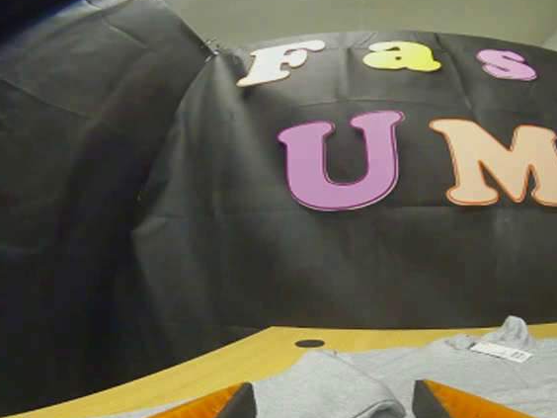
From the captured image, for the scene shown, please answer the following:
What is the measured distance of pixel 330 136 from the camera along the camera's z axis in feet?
2.457

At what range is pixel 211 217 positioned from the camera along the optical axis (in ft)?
2.623

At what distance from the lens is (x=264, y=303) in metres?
0.712

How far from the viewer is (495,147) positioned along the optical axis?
603 mm

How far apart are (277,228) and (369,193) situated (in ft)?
0.763

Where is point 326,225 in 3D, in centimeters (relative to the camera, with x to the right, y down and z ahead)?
(10.7, 4.2, 70.4)

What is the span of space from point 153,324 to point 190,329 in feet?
0.362

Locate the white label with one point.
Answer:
(501, 352)

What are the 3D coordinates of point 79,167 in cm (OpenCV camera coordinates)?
(-45.0, -12.9, 60.6)

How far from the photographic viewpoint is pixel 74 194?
0.599 metres

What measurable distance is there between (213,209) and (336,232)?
319 millimetres

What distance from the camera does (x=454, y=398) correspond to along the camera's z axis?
8.6cm

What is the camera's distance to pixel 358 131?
729 mm

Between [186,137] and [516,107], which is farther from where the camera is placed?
[186,137]

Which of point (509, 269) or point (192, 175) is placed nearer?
point (509, 269)

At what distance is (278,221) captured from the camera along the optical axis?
74.3 centimetres

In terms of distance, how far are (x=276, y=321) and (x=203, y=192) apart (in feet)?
1.356
